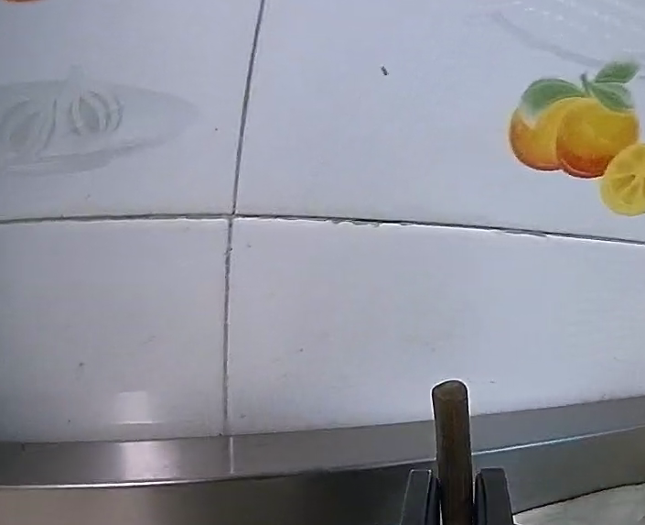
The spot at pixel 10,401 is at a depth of 22.3 cm.
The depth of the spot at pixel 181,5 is 16.3 cm.
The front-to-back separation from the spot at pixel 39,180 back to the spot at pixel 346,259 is 4.2 cm.
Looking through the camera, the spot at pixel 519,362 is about 27.5 cm away.
